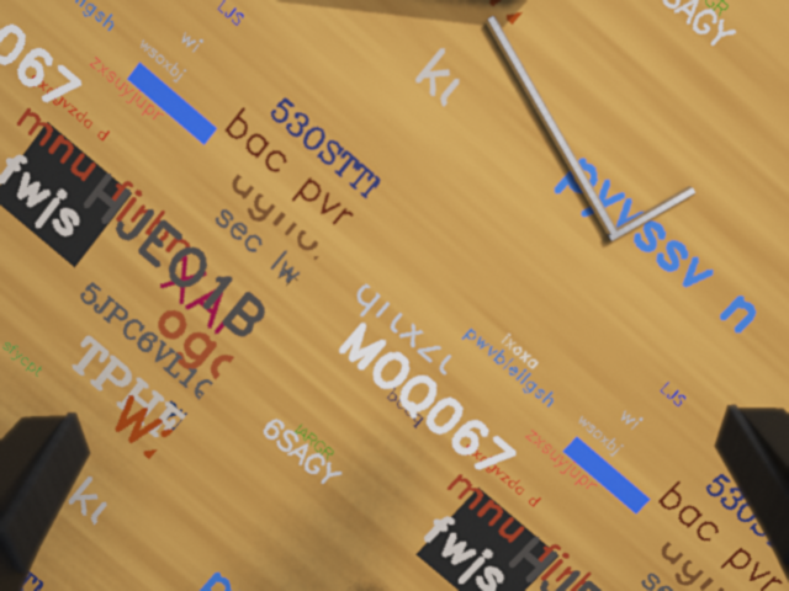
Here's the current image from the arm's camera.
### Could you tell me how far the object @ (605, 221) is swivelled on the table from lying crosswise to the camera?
59 degrees

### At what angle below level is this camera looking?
82 degrees

